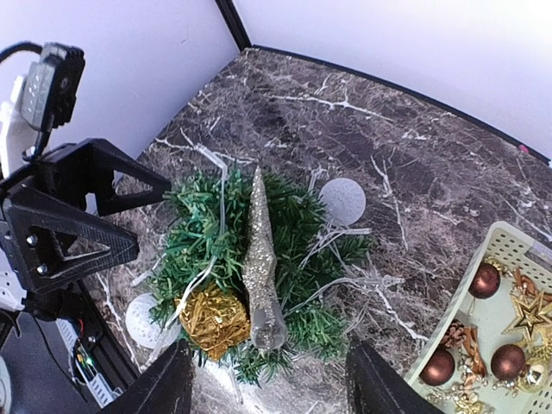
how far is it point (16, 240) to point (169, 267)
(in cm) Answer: 9.5 cm.
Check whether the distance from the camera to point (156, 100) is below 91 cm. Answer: Yes.
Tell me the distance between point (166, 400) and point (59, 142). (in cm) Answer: 64.8 cm.
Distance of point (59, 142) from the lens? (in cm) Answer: 52.1 cm.
